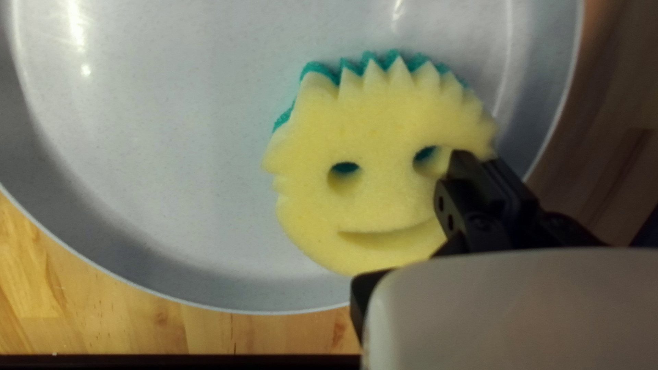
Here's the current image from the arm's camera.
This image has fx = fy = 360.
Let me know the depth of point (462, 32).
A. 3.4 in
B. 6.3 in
B
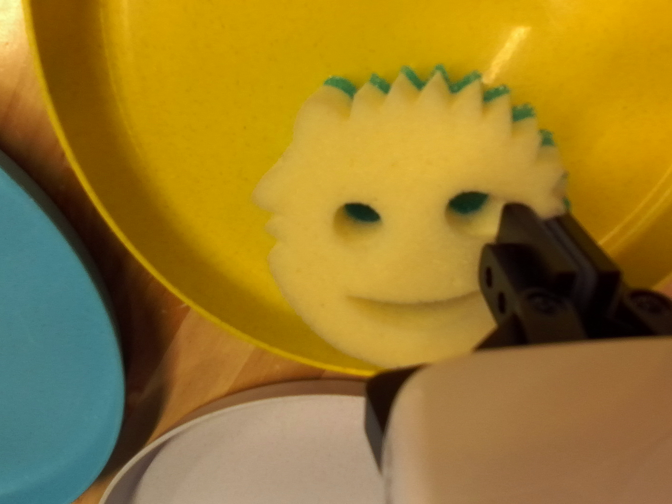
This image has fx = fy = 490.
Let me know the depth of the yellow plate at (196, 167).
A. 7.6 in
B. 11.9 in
A
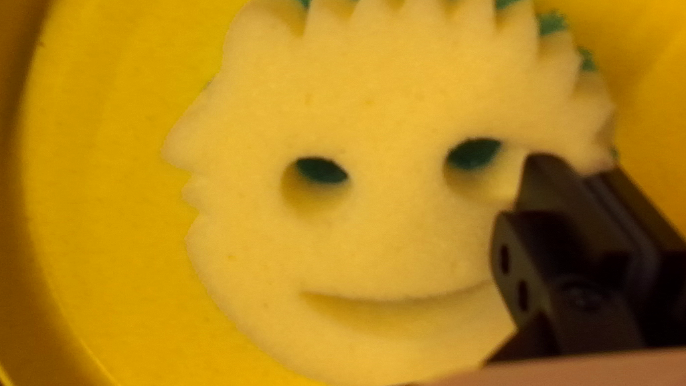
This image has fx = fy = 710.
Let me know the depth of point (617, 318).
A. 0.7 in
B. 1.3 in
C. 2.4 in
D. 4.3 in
D
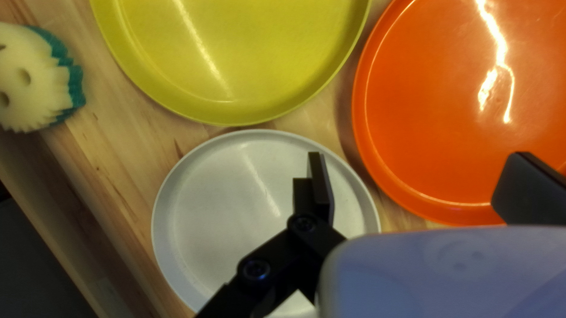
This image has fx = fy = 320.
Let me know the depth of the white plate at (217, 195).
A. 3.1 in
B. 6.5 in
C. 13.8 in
C
